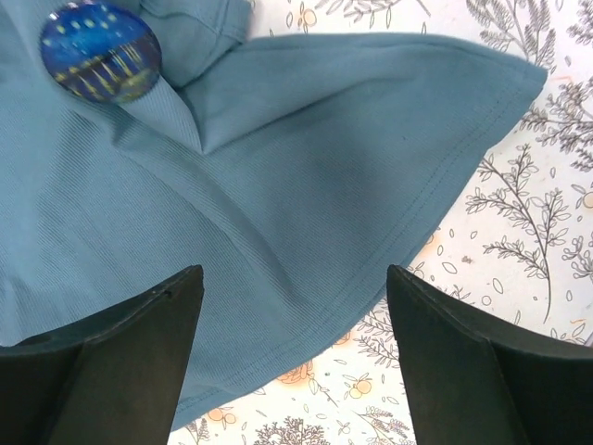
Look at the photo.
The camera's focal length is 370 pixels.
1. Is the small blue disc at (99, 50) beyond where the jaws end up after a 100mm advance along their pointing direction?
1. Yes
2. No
2.
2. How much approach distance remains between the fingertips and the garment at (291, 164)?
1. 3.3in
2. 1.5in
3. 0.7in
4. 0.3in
1.
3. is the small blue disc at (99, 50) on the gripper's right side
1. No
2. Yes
1.
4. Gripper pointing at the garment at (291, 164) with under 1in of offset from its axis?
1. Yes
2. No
1.
